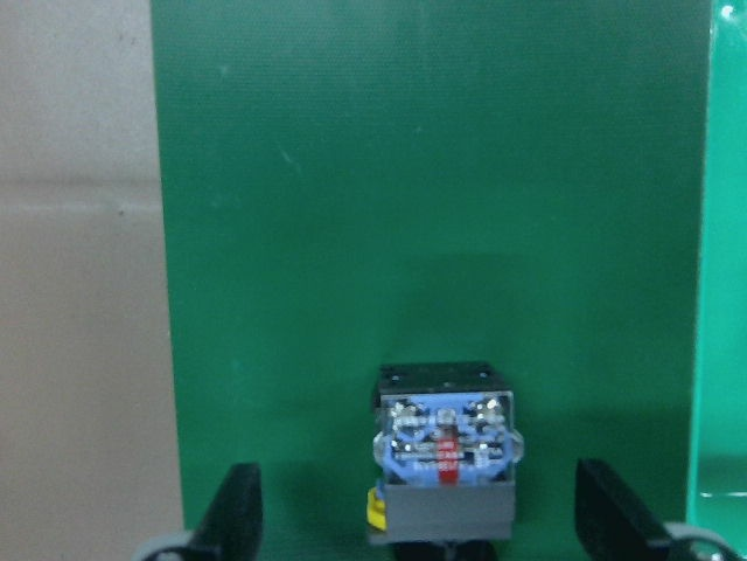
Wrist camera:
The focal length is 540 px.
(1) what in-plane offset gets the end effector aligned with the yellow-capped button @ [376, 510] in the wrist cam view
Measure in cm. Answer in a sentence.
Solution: In the wrist camera view, aligning the jaws with the yellow-capped button @ [376, 510] takes a move of 1.2cm to the left and 0.3cm down.
